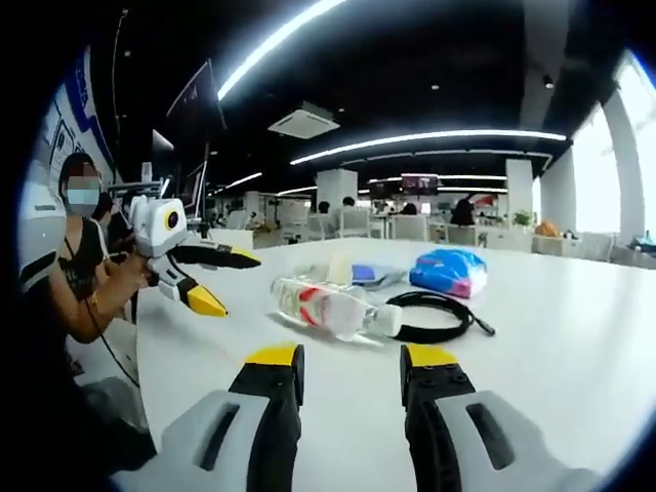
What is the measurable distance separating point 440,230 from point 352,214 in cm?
131.9

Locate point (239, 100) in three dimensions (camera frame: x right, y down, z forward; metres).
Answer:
(-1.666, -2.291, 2.481)

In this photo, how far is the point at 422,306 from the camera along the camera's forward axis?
319 mm

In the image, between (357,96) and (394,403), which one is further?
(357,96)

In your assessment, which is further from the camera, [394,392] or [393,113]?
[393,113]

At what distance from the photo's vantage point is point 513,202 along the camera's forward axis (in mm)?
3749

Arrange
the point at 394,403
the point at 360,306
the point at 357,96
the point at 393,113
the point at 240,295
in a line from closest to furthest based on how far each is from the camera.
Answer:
the point at 394,403 → the point at 360,306 → the point at 240,295 → the point at 357,96 → the point at 393,113

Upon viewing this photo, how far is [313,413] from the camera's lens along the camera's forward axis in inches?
4.85

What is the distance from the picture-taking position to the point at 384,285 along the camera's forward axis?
41.0cm

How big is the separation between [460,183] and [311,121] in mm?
3722

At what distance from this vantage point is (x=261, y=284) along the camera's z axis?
1.407 ft

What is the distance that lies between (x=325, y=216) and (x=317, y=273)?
129.88 inches

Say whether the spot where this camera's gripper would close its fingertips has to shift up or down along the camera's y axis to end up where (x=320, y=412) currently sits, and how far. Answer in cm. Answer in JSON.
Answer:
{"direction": "down", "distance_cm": 6.3}

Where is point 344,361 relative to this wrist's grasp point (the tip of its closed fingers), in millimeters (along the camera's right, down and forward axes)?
(-14, 54, 65)

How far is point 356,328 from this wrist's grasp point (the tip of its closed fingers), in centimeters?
10.5

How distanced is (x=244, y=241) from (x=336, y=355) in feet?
7.275

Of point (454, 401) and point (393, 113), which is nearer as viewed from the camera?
point (454, 401)

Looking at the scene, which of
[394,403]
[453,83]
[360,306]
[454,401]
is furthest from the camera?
[453,83]

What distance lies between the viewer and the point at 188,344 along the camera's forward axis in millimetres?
181

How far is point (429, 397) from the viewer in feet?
0.206

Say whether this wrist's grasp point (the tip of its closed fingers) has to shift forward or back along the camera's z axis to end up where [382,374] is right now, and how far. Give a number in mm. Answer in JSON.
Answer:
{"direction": "forward", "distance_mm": 43}

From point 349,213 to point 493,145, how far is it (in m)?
3.636

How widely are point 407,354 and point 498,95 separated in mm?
3695

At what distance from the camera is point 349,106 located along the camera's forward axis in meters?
2.991

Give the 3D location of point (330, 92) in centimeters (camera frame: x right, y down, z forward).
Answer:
(-24.6, -231.0, 260.9)

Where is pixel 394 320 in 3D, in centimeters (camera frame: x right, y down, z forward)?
(4.8, 7.2, 21.1)

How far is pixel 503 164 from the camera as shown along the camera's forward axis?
13.072 feet
